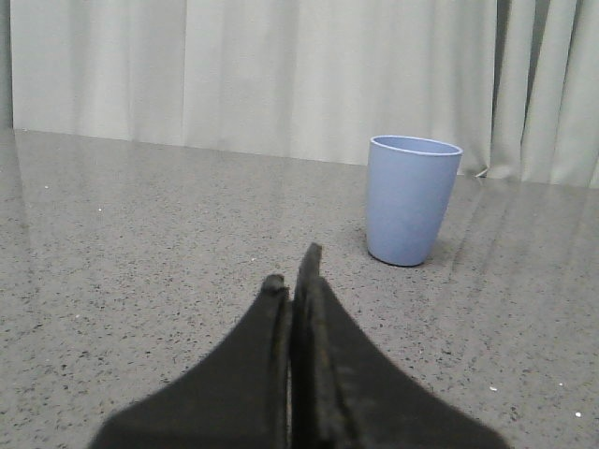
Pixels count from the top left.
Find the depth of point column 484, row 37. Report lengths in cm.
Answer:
71.0
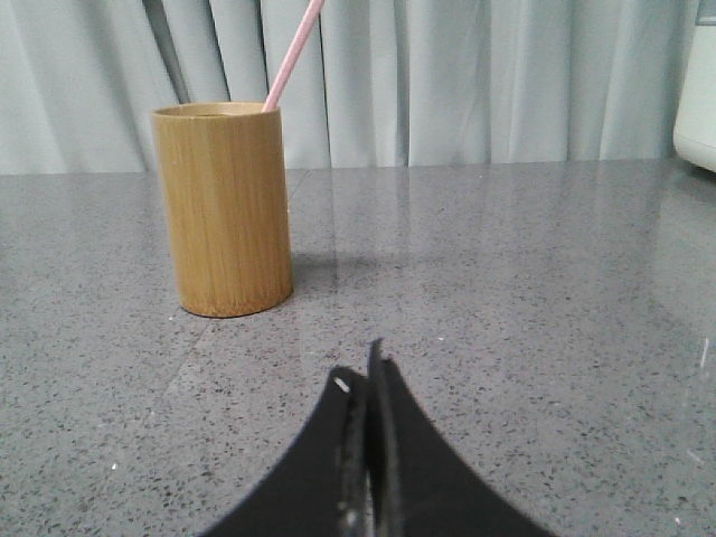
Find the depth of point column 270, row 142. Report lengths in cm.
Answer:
34.5
